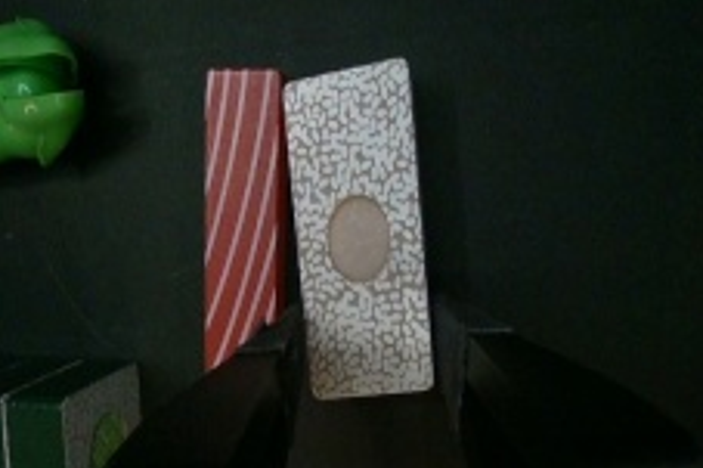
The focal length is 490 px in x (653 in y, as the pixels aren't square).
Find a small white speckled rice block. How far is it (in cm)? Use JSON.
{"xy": [357, 230], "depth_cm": 13.9}
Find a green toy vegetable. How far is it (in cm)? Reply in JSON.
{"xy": [10, 100], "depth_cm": 14.6}
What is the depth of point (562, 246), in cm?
15.4
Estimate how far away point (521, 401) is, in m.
0.089
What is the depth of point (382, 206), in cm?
13.7
